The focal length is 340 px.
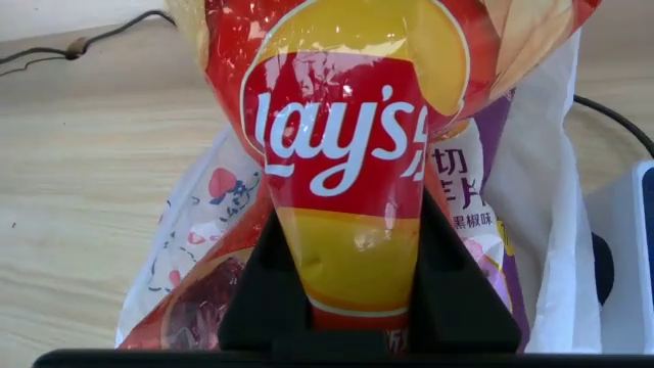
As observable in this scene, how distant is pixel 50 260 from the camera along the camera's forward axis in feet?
1.20

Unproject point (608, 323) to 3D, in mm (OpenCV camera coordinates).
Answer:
(157, 77, 185)

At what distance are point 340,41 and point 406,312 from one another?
5.8 cm

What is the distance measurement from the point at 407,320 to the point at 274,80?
0.194 ft

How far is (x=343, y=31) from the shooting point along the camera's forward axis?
2.47 inches

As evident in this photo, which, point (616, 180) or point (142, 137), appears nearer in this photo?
point (616, 180)

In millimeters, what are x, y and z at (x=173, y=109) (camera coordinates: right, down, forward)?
(-189, -93, 418)

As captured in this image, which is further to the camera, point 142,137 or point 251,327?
point 142,137

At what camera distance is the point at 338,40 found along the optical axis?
62 mm

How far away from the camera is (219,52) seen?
78 millimetres

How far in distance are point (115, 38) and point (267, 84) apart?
59.8cm

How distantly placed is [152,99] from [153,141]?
71mm

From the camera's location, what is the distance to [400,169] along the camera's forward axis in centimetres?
6.5

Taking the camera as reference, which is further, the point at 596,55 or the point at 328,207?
the point at 596,55

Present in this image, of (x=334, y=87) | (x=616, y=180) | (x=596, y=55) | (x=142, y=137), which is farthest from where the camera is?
(x=142, y=137)

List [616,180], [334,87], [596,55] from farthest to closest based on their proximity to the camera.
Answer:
[596,55]
[616,180]
[334,87]

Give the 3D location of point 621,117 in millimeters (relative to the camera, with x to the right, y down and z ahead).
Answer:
(239, -55, 269)

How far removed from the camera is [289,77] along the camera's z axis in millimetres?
64

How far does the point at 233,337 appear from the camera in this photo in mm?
63

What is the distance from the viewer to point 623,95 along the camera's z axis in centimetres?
28.3

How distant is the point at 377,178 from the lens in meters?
0.06
